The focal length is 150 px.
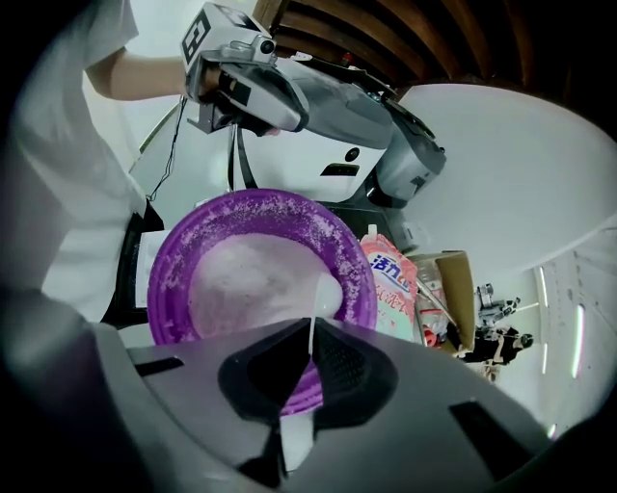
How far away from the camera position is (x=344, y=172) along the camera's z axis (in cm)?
46.5

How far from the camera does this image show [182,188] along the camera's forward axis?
991 mm

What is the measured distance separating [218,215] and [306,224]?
8.4 cm

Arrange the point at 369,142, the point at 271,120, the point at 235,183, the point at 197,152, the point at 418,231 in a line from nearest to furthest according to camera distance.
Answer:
the point at 271,120, the point at 369,142, the point at 235,183, the point at 418,231, the point at 197,152

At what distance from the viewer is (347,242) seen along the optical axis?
138mm

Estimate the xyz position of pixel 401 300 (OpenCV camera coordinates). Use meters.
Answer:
(0.177, 0.108, 0.249)

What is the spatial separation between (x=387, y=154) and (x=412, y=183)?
26.3 cm

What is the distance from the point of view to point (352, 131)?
323mm

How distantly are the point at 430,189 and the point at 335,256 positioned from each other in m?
1.24

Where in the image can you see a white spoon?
(326, 293)

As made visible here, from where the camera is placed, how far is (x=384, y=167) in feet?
2.45

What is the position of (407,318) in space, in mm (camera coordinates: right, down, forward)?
(185, 139, 234)

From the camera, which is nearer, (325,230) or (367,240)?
(325,230)

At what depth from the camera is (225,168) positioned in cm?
120.3

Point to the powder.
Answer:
[252, 285]

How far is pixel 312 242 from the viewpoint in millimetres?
168

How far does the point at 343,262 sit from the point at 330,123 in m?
0.35

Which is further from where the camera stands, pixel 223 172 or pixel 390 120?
pixel 223 172

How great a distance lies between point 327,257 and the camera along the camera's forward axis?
0.548ft
